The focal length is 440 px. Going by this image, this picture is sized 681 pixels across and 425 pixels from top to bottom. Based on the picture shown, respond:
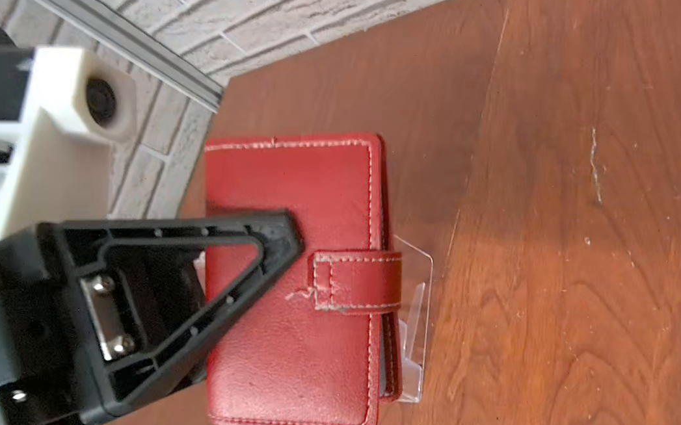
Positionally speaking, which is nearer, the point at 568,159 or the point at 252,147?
the point at 252,147

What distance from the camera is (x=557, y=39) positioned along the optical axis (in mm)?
331

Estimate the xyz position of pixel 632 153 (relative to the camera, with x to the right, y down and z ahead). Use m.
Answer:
(0.185, -0.036, 0.254)

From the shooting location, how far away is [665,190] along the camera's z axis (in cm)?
23.2

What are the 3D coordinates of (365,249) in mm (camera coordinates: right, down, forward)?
(10, 13, 165)

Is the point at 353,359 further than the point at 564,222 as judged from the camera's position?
No

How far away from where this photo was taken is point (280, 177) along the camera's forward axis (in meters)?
0.177

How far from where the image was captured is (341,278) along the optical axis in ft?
0.539

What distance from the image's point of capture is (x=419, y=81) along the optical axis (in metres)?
0.434

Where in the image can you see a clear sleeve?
[419,301]

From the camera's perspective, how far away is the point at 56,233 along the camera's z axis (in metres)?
0.171

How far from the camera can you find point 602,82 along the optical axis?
0.289 metres

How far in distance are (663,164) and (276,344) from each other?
0.789 feet

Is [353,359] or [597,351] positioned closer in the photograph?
[353,359]

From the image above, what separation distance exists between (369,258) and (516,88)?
0.248m

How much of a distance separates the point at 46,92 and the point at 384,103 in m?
0.315

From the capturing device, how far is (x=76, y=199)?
20.6 centimetres

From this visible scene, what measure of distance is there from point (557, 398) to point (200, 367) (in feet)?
0.633
